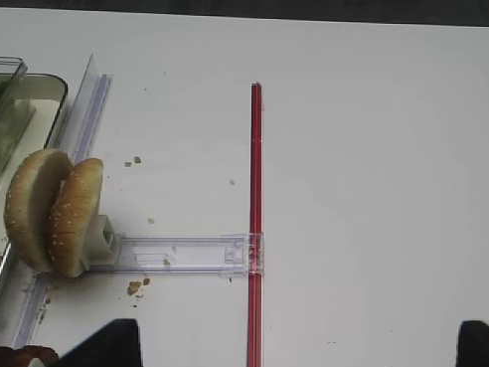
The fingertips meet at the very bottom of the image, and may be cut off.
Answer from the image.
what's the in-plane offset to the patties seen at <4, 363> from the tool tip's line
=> Left 6.9 in / down 4.3 in
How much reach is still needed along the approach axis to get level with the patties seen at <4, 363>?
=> Approximately 5.6 in
